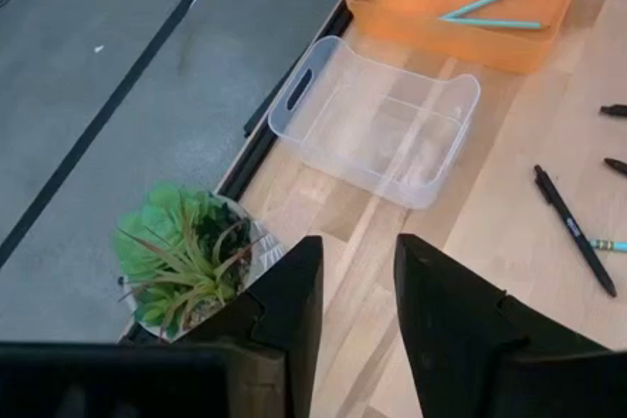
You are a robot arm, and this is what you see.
The gap between the jaw tips and the pale teal pencil at [600, 244] is about 0.428 metres.
